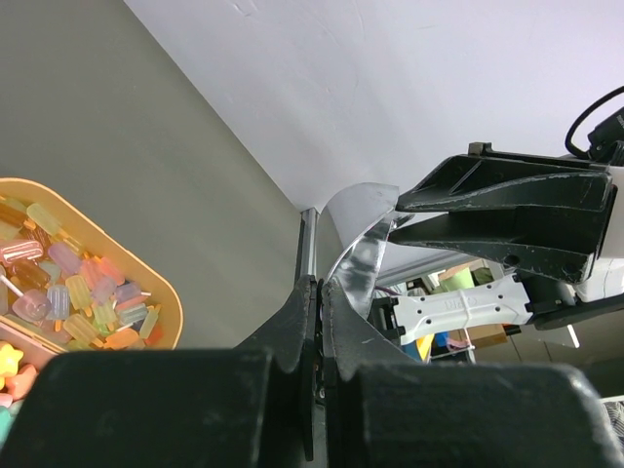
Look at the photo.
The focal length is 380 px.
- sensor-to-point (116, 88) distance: 45.1 centimeters.
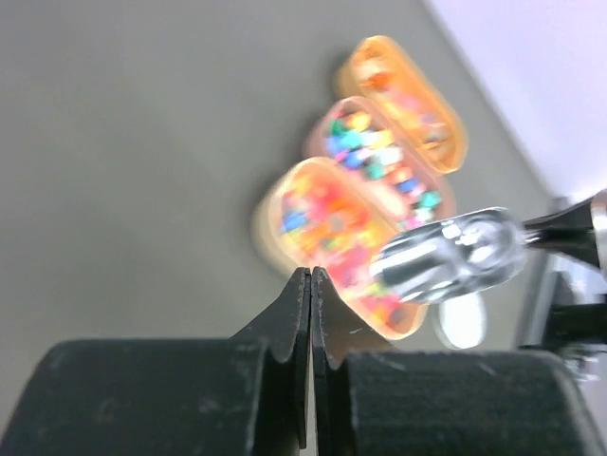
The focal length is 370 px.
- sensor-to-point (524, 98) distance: 69.9 centimeters.
